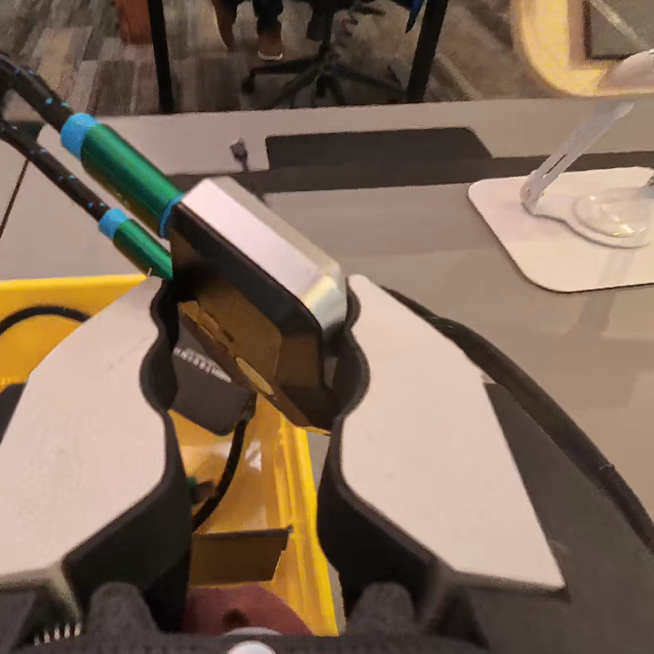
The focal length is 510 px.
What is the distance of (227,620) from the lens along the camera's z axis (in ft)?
0.479

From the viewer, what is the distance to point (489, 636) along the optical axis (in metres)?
0.059

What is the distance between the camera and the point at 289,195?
53.1 centimetres

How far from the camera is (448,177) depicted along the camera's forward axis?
57.8cm

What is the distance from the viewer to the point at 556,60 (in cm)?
36.3

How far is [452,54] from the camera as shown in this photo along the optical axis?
8.591 feet

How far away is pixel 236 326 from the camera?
115mm

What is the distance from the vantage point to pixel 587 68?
0.367 m

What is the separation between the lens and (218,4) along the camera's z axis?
2.249 meters

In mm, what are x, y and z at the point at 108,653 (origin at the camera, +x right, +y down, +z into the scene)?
(-22, 32, 48)

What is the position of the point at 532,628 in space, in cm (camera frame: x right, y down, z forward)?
(2.1, 3.3, 6.1)
